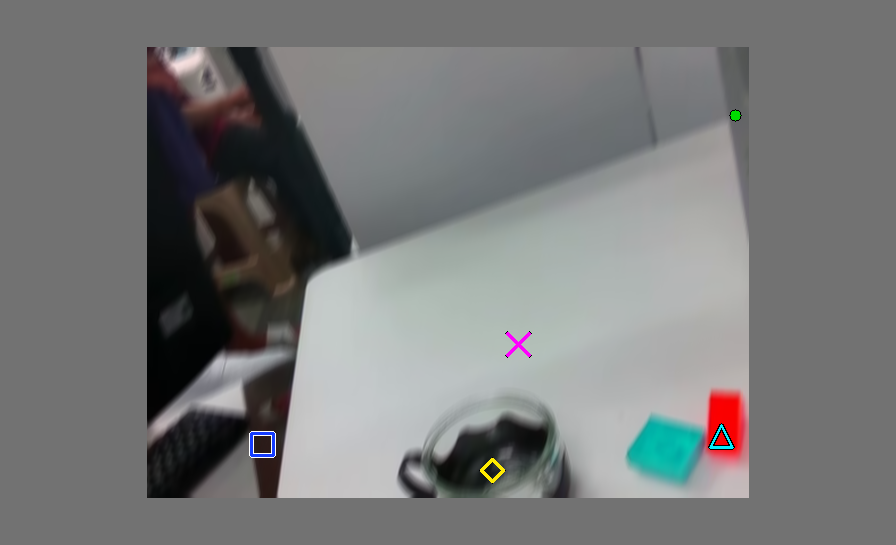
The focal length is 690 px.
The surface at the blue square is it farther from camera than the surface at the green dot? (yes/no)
yes
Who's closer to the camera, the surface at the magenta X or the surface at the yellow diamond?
the surface at the yellow diamond
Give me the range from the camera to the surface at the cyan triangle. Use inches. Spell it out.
fourteen inches
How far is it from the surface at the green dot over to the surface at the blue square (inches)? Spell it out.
twenty-eight inches
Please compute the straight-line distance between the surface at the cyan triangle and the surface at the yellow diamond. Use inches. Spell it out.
five inches
